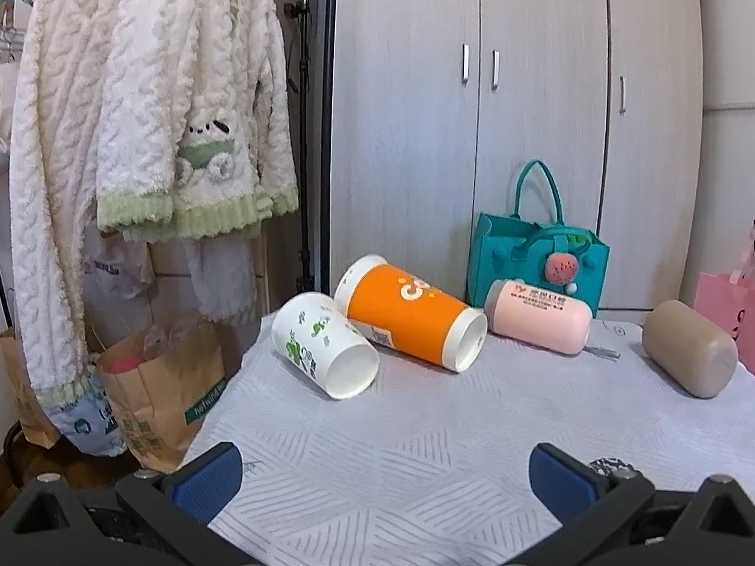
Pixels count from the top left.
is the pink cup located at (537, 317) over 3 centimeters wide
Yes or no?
Yes

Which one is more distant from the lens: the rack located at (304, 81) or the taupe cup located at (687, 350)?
Looks like the rack.

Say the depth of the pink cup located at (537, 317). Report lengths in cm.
46.0 centimeters or so.

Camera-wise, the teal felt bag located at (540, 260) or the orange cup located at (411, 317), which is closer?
Going with the orange cup.

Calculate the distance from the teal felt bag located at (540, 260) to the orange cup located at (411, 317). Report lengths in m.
approx 0.584 meters

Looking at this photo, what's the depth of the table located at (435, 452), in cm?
That's 31.0 centimeters.

